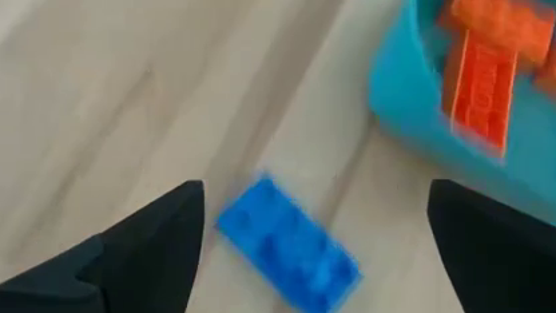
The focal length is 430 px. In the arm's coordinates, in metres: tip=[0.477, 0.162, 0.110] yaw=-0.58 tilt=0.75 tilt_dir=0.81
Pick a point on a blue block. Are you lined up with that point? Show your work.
Blue block: at (288, 250)
Going straight down, the gripper lands at: (268, 233)
Offset right in the image ≈ 0.008 m
Offset up in the image ≈ -0.007 m
Image right, in the arm's axes = (cos(yaw), sin(yaw)) = (cos(-0.58), sin(-0.58)) = (0.836, -0.548)
Image up, in the arm's axes = (-sin(yaw), cos(yaw)) = (0.548, 0.836)
Move = offset right × image right + offset up × image up = 0.008 × (0.836, -0.548) + (-0.007) × (0.548, 0.836) = (0.003, -0.010) m
New position = tip + move = (0.477, 0.162) + (0.003, -0.010) = (0.480, 0.152) m
Distance to move = √(0.003² + (-0.010)²) = 0.010 m
Lined up (within 0.02 m)? 0.010 < 0.02, so yes
